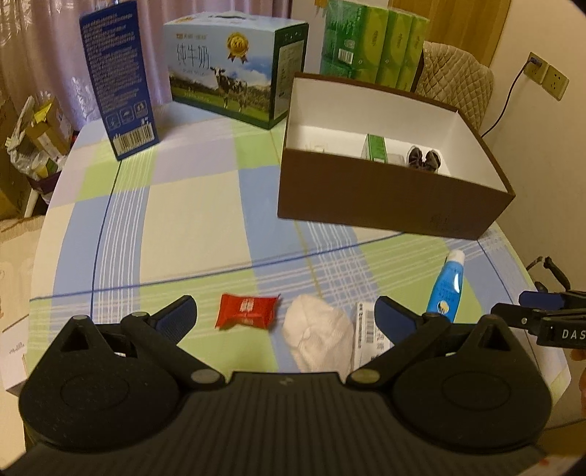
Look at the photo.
the white crumpled cloth near x=318, y=337 distance from viewpoint ... 227 mm
real distance the white crumpled cloth near x=318, y=337 to the green carton near x=377, y=147 ... 309 mm
the red packet near x=246, y=311 distance from lens ... 270 mm
depth at the brown box near x=388, y=205 ... 336 mm
greater camera distance (the point at x=453, y=134, the barcoded pack near x=368, y=331) ... the point at x=453, y=134
less depth (the point at x=437, y=160 vs the point at x=433, y=145) ... the point at x=437, y=160
range to the green carton near x=377, y=147 ... 402 mm
